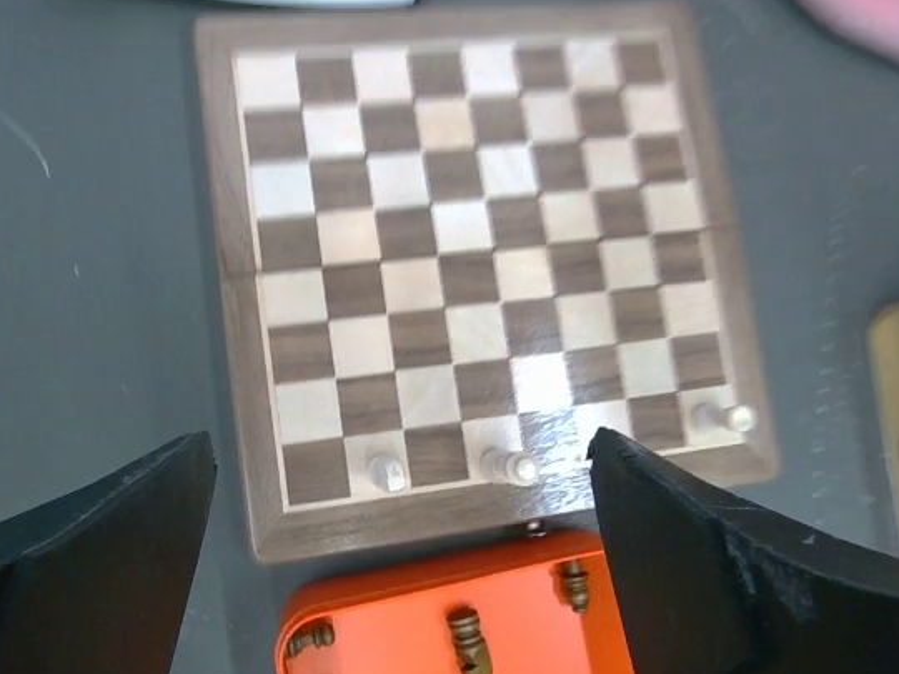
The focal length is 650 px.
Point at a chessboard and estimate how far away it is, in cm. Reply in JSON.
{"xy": [480, 247], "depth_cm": 34.9}
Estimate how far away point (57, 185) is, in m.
0.350
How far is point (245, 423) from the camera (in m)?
0.322
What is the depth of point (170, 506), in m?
0.123
